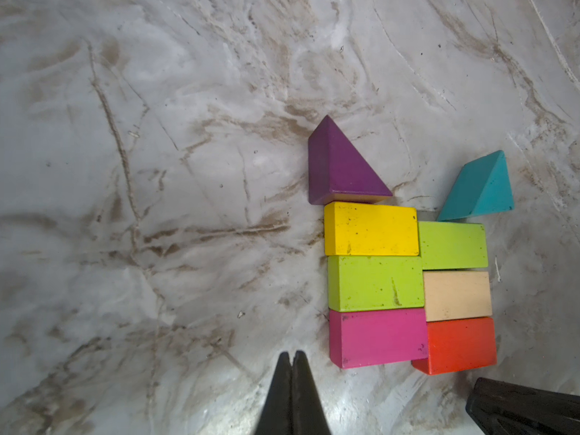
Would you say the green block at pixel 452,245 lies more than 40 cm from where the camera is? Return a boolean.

false

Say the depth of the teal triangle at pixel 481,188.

16.6 cm

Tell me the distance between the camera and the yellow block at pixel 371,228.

14.9 cm

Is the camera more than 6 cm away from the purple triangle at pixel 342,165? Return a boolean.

true

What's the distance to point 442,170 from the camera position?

19.4 cm

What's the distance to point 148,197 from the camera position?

12.9 cm

